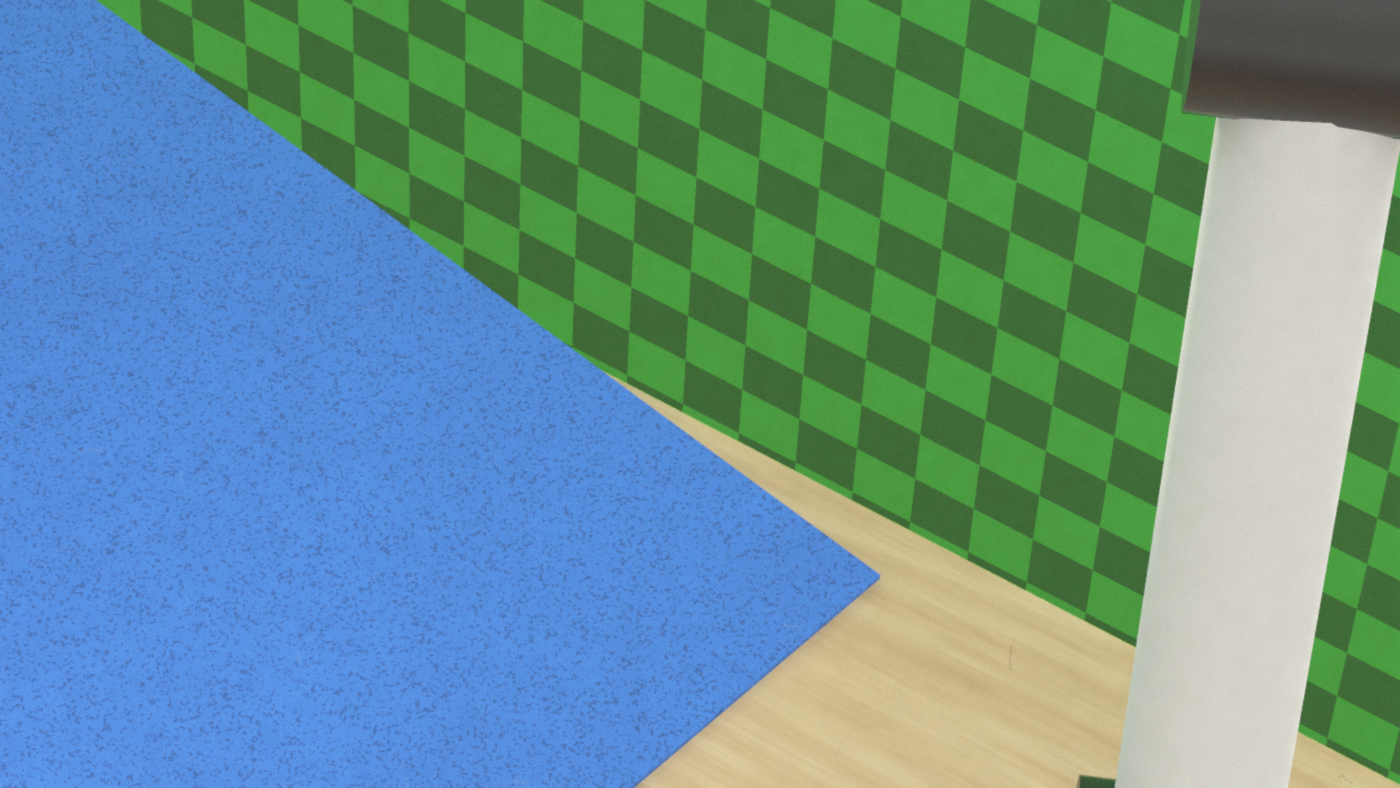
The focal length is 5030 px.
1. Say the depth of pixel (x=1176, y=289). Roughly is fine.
2.3 meters.
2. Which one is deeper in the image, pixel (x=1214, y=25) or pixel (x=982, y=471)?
Pixel (x=982, y=471).
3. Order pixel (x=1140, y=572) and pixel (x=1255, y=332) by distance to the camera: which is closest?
Pixel (x=1255, y=332).
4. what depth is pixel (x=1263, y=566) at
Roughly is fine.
1.6 meters.
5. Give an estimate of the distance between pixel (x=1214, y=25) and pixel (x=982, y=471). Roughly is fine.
1.0 meters.
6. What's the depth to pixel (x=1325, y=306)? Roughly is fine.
1.5 meters.
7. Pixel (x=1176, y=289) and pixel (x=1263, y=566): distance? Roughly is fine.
0.8 meters.
